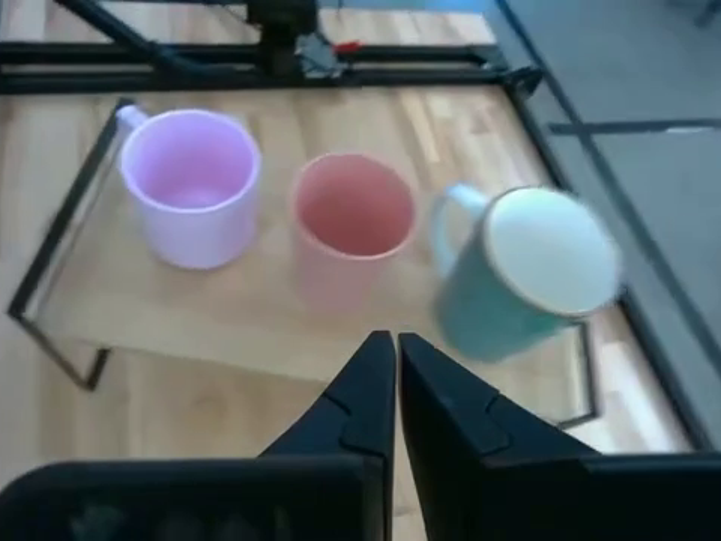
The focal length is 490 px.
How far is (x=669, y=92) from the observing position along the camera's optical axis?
2.555 meters

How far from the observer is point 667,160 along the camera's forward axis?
2.273 m

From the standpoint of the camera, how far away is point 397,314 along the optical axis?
15.48 inches

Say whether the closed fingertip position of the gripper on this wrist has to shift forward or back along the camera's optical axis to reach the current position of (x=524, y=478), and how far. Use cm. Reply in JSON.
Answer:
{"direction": "back", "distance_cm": 5.9}

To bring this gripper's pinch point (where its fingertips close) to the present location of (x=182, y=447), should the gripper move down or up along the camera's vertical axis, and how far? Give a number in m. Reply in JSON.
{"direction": "down", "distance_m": 0.144}

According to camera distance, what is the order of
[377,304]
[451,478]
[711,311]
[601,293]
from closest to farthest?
[451,478], [601,293], [377,304], [711,311]

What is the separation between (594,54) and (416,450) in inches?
119.30

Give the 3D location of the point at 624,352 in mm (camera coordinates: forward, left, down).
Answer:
(597, -323, 100)

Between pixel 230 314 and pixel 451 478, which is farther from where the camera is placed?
pixel 230 314

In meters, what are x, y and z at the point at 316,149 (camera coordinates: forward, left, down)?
(0.660, 0.060, -0.163)

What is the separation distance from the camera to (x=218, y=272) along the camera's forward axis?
38.0 centimetres

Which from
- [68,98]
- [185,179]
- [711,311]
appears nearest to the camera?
[185,179]

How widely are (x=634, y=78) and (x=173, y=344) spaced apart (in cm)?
291.4

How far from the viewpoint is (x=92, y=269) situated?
1.182ft

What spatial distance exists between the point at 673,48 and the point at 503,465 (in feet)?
11.542

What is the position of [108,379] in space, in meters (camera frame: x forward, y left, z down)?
(0.463, 0.240, 0.104)

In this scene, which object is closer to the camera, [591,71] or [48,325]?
[48,325]

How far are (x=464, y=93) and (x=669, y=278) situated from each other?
1.564 metres

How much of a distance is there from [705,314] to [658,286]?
197 mm

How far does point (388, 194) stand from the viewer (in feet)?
1.088

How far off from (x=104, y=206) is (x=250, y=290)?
0.447 ft

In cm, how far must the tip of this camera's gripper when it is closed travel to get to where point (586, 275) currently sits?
23.3

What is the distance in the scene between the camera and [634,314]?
2.021 ft

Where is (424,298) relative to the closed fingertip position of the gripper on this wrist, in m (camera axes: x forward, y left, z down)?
(0.296, -0.042, 0.005)

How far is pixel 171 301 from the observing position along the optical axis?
36.1cm

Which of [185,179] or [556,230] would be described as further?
[185,179]

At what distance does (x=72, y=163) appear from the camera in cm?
57.1
